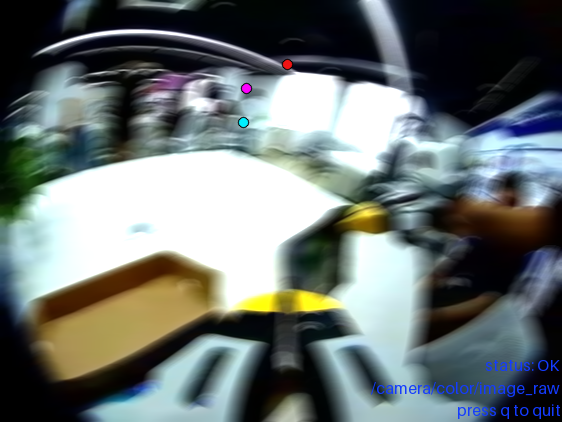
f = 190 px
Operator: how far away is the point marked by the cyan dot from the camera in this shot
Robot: 2.85 m
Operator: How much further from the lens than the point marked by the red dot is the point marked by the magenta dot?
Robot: 1.32 m
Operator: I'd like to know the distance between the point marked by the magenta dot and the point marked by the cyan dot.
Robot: 4.22 m
